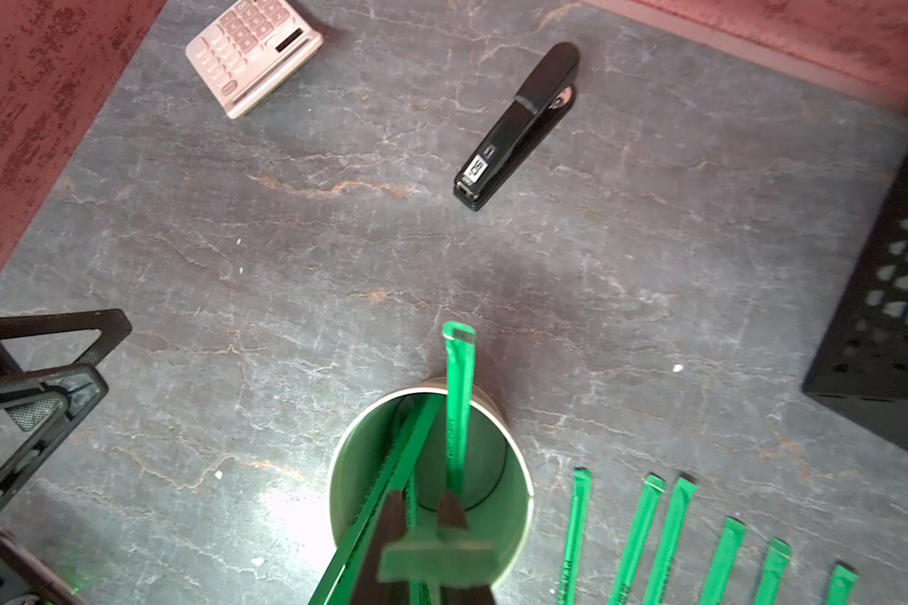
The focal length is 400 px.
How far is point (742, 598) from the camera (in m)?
0.314
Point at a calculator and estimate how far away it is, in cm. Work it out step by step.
Pixel: (244, 54)
Edges: (208, 85), (295, 11)
Span in the image = sqrt((295 - 208)**2 + (85 - 11)**2) = 114 px
Actual span ~ 11.8 cm
Depth = focal length * actual span / span in the image = 400 * 11.8 / 114 = 41.4 cm
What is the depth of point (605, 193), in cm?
37.9
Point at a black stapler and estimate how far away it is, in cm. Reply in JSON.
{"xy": [544, 99], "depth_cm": 34.5}
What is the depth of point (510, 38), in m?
0.419
